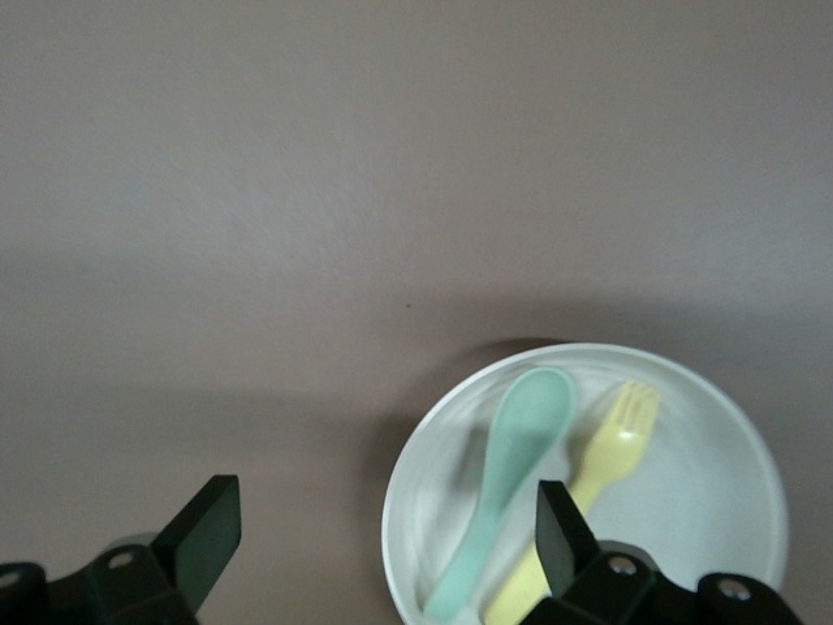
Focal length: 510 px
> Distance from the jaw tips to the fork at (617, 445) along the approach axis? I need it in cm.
Approx. 9.2 cm.
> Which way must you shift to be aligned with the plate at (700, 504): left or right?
Right for the plate at (700, 504).
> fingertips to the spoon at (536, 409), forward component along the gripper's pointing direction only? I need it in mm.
94 mm along the approach axis.
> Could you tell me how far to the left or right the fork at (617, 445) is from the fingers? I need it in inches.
Just about 4.4 in right.
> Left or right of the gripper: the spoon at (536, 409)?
Hmm, right.
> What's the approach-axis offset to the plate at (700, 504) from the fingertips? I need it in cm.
Around 10.4 cm to go.
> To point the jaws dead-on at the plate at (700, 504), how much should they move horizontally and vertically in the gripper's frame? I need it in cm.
Move the gripper 16.3 cm right and 4.8 cm down.
